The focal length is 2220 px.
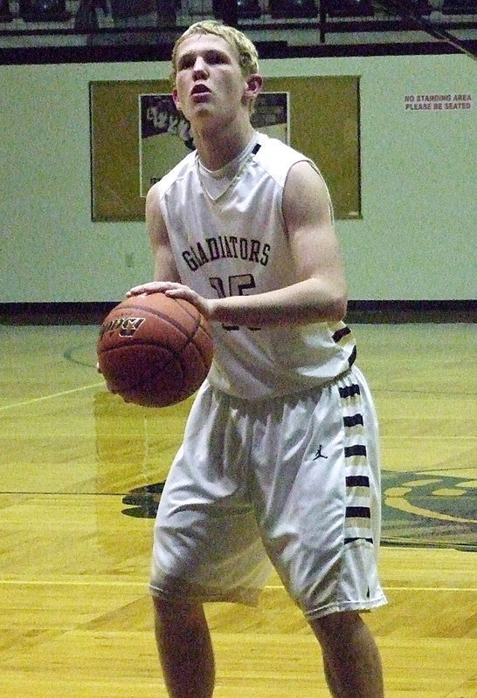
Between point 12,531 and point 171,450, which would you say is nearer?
point 12,531

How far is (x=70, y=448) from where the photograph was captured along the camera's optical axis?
40.2 feet

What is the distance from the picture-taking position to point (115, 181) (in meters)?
26.3

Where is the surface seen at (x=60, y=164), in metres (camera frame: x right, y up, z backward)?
(-2.13, 2.21, -26.52)

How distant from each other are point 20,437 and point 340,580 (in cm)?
861

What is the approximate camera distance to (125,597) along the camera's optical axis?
7353 mm

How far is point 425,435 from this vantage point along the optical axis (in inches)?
497

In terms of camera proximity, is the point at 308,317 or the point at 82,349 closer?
the point at 308,317

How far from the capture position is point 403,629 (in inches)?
262

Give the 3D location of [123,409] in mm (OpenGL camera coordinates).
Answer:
(-764, -404, -14731)

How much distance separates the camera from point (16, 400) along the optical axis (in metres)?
15.6

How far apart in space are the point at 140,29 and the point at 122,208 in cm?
212

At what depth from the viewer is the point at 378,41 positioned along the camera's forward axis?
25.6 m

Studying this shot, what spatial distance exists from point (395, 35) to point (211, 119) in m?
21.2

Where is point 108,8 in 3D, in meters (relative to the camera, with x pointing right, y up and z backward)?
(-1.58, 4.15, -26.97)

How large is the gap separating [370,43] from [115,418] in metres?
12.3

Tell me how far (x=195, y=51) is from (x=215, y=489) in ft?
3.06

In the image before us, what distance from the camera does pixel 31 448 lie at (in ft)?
40.2

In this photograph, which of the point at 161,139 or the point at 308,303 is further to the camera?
the point at 161,139

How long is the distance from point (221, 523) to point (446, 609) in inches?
93.3

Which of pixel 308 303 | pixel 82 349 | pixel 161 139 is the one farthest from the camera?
pixel 161 139

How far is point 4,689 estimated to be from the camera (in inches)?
232

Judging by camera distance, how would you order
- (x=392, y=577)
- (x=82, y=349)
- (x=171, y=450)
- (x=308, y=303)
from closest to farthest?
1. (x=308, y=303)
2. (x=392, y=577)
3. (x=171, y=450)
4. (x=82, y=349)
